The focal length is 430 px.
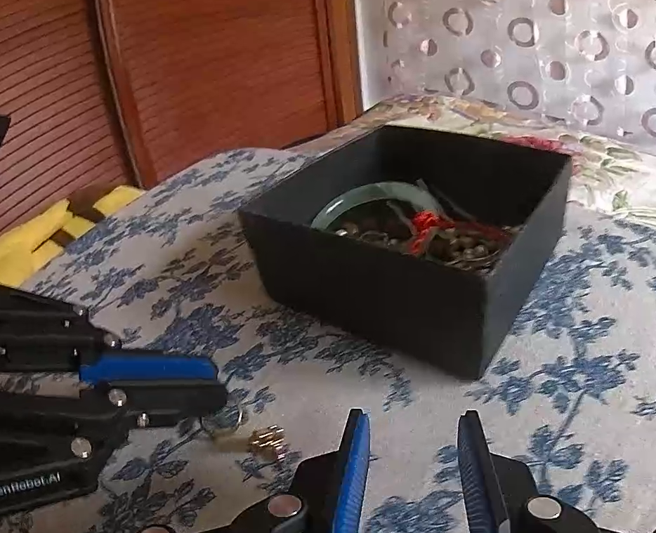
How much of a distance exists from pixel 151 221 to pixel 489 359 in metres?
0.32

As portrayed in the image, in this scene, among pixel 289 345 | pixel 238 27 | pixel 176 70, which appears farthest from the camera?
pixel 238 27

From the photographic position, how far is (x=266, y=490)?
0.15m

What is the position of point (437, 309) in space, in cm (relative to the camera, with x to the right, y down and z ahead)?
(4.0, 1.6, 15.5)

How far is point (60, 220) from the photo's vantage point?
1.985 feet

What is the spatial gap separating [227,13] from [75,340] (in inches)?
42.20

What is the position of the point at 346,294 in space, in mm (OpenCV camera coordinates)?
(8, 12, 188)

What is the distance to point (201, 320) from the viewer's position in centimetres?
23.7

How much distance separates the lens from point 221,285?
262 millimetres

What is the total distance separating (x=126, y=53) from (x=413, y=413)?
953mm

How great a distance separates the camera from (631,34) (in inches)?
52.20

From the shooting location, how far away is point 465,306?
0.14 meters

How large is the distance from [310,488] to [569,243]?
8.67 inches

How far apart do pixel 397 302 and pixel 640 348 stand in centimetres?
11.7

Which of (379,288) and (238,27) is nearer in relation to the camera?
(379,288)

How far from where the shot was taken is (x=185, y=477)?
0.514 ft

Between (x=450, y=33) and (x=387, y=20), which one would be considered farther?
(x=387, y=20)

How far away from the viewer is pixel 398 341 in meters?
0.18

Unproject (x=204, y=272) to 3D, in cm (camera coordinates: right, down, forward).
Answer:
(-8.2, 0.3, 27.7)

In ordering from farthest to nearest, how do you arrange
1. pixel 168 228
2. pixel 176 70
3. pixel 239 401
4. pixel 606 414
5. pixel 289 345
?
pixel 176 70
pixel 168 228
pixel 289 345
pixel 239 401
pixel 606 414

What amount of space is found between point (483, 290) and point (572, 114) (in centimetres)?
203.7

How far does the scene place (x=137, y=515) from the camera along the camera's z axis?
145 millimetres

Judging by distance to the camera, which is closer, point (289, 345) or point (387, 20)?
point (289, 345)
